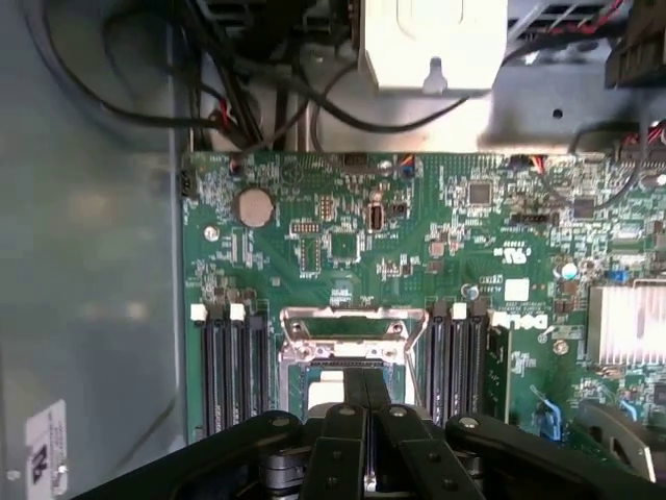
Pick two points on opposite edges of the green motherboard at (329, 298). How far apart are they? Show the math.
True size ~ 22.8 cm
Opposite edges: (184, 297), (588, 301)
Size in pixels = sqrt((588 - 184)**2 + (301 - 297)**2) = 404 px
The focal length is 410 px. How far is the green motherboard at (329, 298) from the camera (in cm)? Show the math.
Depth = focal length * true size / size in pixels = 410 * 22.8 / 404 = 23.1 cm
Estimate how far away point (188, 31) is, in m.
0.174
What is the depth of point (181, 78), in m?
0.222
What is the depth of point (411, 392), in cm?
23.0
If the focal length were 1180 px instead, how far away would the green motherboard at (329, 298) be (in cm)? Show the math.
Depth = focal length * true size / size in pixels = 1180 * 22.8 / 404 = 66.6 cm
